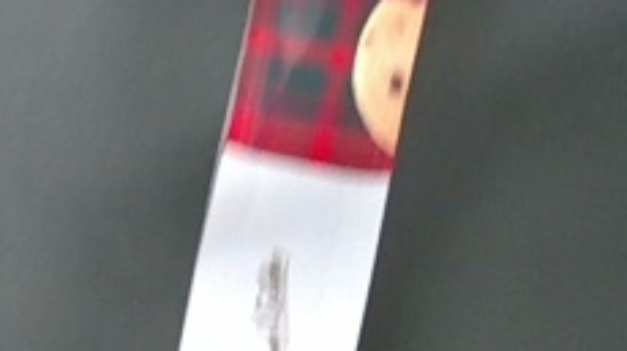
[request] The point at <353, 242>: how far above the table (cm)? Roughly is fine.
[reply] About 9 cm.
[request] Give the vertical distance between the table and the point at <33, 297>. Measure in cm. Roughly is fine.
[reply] About 0 cm.
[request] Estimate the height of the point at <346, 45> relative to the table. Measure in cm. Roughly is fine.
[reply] About 9 cm.
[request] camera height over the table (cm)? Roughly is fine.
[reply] About 31 cm.
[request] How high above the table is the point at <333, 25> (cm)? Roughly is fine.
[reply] About 9 cm.
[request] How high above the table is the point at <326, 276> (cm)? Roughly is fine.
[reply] About 9 cm.
